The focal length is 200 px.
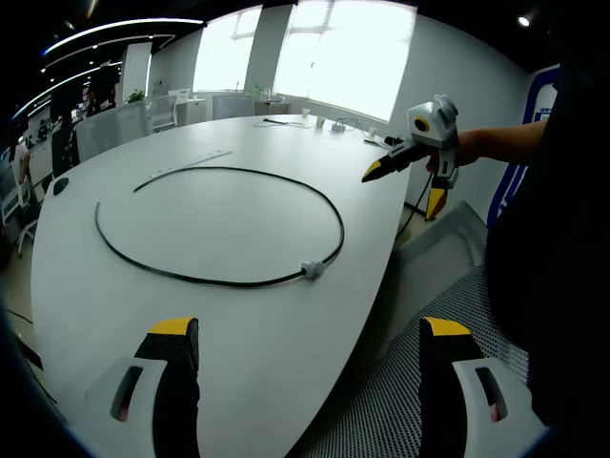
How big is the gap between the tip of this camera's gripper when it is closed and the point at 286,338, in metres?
0.117

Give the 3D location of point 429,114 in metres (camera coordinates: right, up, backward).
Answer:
(0.178, 0.171, -0.221)

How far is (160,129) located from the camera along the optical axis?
7.567 ft

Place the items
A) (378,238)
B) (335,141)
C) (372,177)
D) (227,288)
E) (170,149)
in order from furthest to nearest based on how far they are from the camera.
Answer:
(335,141) > (170,149) > (378,238) > (372,177) > (227,288)

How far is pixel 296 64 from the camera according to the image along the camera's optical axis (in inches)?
87.13

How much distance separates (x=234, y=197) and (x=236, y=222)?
0.089 meters

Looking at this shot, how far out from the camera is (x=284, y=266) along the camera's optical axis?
0.966ft

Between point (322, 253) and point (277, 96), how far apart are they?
3081 millimetres

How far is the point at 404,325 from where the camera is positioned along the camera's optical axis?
0.766ft

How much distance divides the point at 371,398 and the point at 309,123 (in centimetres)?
166.8

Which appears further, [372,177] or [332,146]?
[332,146]

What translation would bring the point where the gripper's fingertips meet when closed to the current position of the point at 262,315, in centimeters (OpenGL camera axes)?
(-5.9, -4.3, -11.1)

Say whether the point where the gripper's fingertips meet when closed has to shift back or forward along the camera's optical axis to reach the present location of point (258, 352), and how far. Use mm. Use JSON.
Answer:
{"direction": "forward", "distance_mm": 72}

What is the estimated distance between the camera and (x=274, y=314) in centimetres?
23.1

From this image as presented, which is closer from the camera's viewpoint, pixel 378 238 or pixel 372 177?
pixel 372 177

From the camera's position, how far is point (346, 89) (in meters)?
2.125

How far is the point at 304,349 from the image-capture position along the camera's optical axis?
0.202 metres

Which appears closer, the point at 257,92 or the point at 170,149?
the point at 170,149

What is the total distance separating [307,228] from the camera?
1.239 ft

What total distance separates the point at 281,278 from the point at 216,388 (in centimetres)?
16.9

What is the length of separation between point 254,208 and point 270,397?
0.332 meters

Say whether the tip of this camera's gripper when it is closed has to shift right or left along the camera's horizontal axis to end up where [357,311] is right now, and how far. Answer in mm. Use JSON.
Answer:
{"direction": "right", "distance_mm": 64}

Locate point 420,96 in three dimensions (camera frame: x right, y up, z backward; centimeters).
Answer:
(129.7, 155.4, -167.7)

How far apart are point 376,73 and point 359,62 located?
280mm

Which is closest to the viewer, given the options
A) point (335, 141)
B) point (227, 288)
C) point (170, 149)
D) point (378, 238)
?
point (227, 288)

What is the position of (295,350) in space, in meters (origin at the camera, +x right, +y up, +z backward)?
(-0.014, -0.134, -0.199)

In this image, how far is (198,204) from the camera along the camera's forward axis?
1.205 ft
